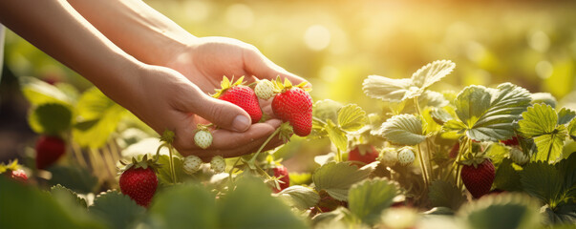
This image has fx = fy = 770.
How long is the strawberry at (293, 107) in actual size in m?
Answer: Roughly 0.046 metres
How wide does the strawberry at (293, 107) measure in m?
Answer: Roughly 0.029 metres
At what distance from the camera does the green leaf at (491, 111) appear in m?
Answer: Roughly 0.542 metres
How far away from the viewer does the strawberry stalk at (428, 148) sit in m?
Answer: Roughly 0.576 metres
